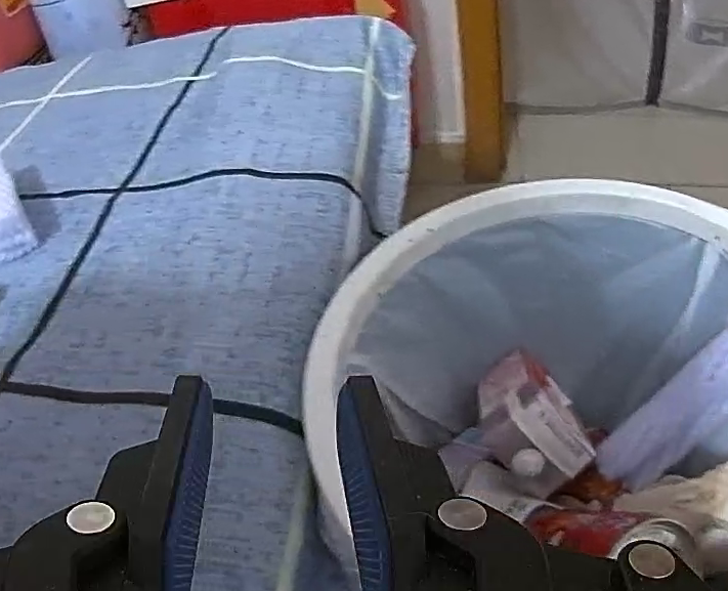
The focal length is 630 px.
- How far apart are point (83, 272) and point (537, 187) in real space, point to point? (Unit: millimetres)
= 248
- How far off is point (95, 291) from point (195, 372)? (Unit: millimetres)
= 93
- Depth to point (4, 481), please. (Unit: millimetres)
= 217
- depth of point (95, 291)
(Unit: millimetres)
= 305
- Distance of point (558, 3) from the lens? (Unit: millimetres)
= 1206
